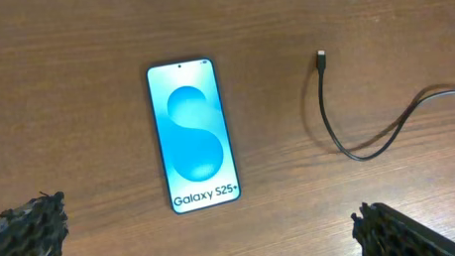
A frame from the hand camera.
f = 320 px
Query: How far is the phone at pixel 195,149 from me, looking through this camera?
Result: 34.5 cm
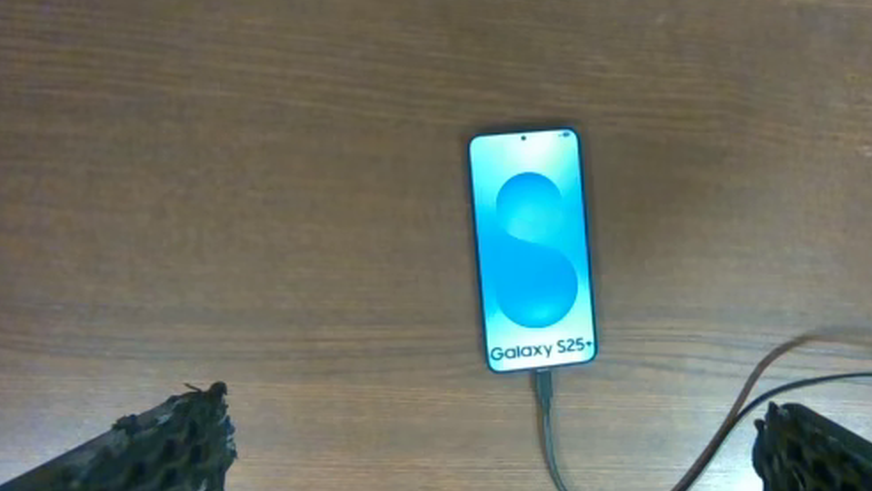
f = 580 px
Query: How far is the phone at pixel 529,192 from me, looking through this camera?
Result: 38.1 cm
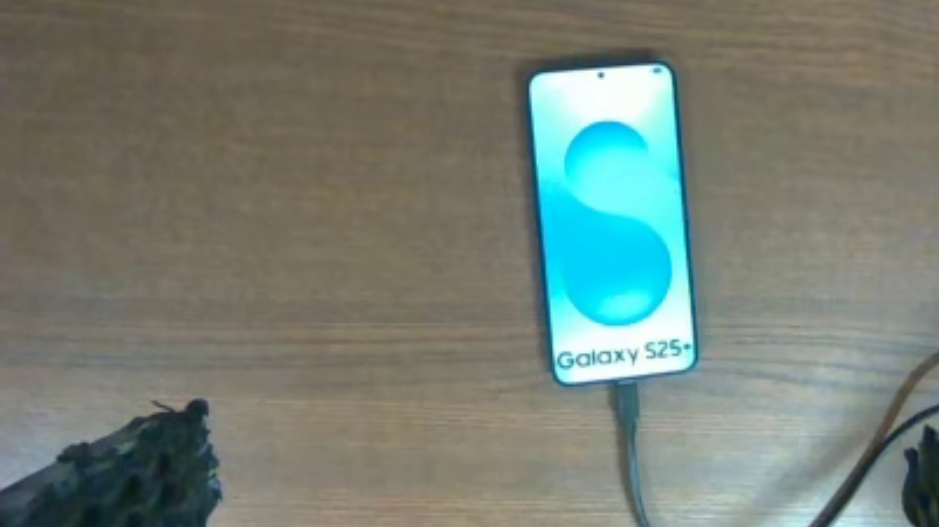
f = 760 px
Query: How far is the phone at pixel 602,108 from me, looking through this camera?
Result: 38.0 cm
